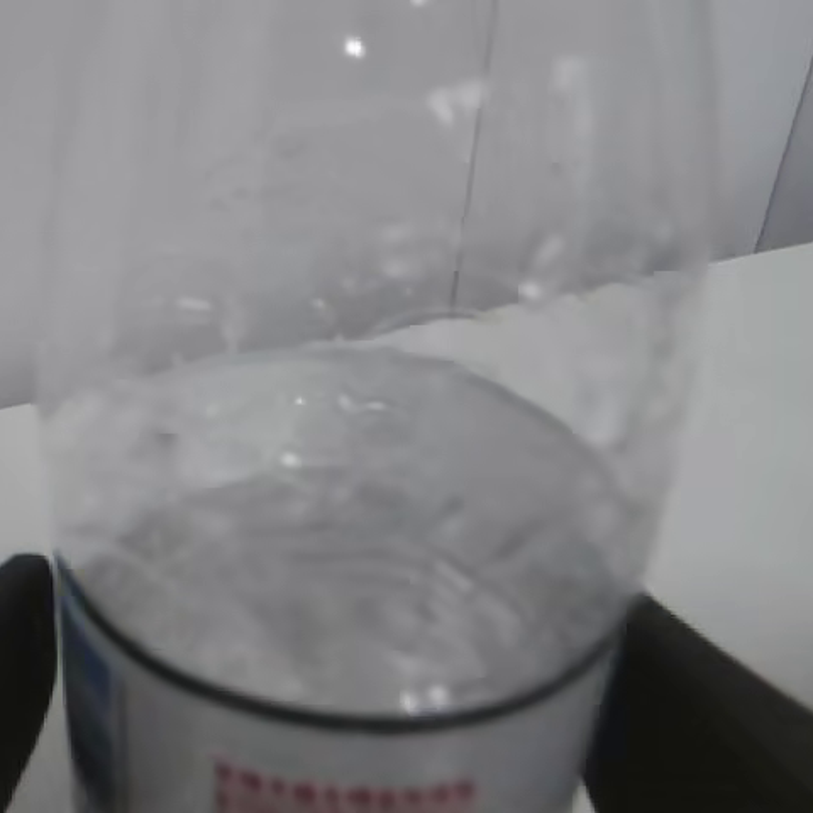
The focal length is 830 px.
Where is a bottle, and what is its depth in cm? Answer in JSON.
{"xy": [378, 246], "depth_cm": 47.5}
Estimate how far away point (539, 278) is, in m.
0.564
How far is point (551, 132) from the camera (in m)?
0.514
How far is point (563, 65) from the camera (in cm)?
49.6
